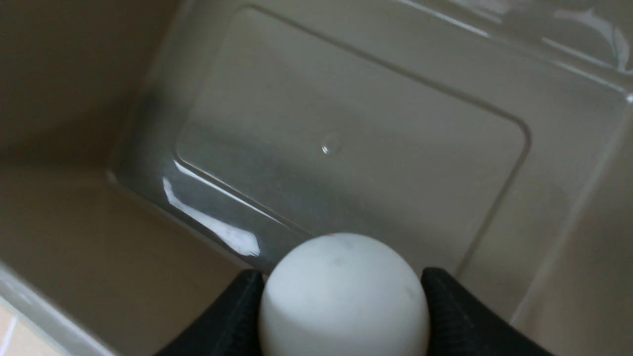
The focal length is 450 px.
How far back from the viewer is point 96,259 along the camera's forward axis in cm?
20.4

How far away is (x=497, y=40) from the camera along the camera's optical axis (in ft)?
0.705

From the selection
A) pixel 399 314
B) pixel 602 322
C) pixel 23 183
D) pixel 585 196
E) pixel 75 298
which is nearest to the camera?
pixel 399 314

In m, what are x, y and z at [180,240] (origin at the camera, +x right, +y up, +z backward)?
(-0.080, -0.030, -0.246)

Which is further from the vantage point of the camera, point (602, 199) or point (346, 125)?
point (346, 125)

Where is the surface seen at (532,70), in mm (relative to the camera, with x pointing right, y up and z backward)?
(96, 53, -210)

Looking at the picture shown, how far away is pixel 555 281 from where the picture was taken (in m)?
0.199

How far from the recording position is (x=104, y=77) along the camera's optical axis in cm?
24.4

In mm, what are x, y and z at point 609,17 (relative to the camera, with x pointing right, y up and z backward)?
(116, 69, -184)

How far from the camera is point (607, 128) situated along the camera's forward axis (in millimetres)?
199

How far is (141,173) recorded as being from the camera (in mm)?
264

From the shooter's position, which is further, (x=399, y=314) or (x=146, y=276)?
(x=146, y=276)

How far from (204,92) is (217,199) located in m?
0.061

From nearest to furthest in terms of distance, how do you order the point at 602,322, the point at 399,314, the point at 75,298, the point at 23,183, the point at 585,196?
1. the point at 399,314
2. the point at 602,322
3. the point at 75,298
4. the point at 585,196
5. the point at 23,183

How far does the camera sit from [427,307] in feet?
0.330

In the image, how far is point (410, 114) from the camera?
224 mm

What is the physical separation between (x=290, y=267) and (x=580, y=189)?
15.9 centimetres

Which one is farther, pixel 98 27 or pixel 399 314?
pixel 98 27

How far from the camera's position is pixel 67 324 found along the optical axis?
169mm

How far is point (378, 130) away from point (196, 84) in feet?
0.359

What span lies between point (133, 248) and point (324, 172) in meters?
0.102

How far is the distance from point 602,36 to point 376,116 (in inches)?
4.07

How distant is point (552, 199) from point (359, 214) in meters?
0.089
